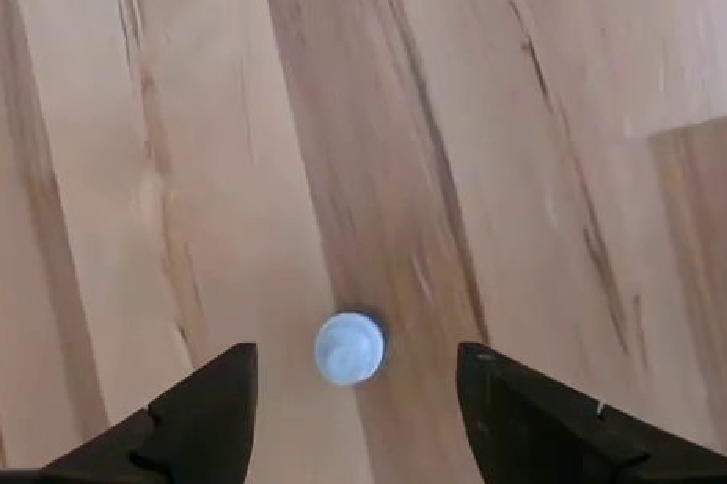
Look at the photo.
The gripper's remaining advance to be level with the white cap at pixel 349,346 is 1.6 cm.
